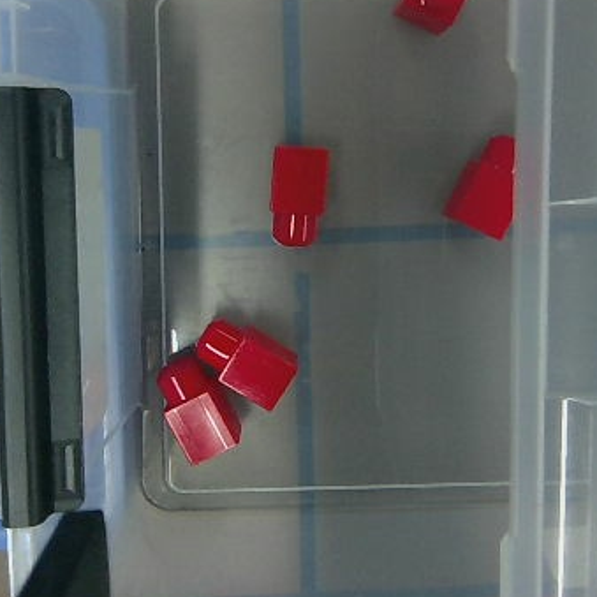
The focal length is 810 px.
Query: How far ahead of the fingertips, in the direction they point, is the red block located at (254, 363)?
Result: Around 31.1 cm.
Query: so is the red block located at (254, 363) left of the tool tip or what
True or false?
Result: True.
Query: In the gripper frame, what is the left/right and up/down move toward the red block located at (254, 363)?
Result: 3.2 cm to the left, 5.4 cm down.
